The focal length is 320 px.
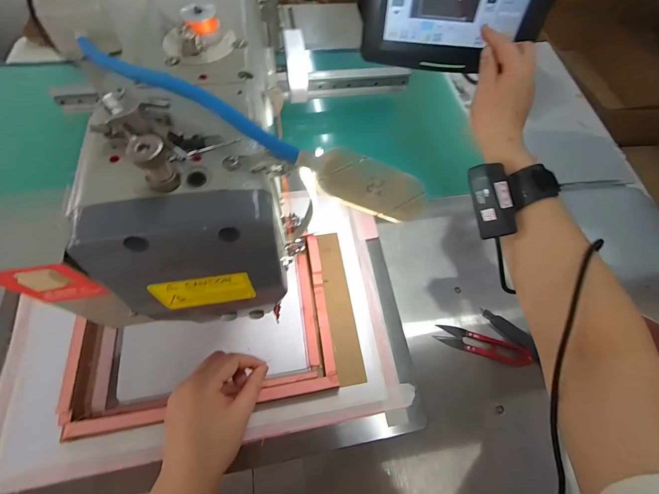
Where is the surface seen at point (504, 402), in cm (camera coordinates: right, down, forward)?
(20.3, 18.1, 36.1)

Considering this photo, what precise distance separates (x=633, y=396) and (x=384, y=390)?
22.0 cm

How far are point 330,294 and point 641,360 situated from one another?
307mm

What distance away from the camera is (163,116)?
188 millimetres

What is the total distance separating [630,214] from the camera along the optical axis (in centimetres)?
69.3

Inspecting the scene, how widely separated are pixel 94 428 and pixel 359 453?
0.277 m

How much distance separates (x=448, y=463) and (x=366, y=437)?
89 mm

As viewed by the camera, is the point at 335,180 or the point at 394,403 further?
the point at 394,403

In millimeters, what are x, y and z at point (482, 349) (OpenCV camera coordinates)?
(189, 127, 386)

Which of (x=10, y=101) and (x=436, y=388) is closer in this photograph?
(x=436, y=388)

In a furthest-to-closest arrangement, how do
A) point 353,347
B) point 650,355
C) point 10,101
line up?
point 10,101
point 353,347
point 650,355

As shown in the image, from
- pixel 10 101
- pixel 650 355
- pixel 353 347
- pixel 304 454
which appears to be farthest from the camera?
pixel 10 101

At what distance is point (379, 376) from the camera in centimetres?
37.4

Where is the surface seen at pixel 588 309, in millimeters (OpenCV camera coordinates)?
(211, 51, 251)

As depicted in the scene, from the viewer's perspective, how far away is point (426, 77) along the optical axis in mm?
562

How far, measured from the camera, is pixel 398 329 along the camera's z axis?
402mm

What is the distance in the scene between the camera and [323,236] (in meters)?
0.462

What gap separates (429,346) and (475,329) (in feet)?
0.212

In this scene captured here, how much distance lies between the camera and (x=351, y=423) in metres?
0.356

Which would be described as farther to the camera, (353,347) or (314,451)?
(353,347)

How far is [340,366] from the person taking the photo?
0.383m

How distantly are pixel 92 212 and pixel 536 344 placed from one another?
373 mm

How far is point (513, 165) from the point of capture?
1.047 ft
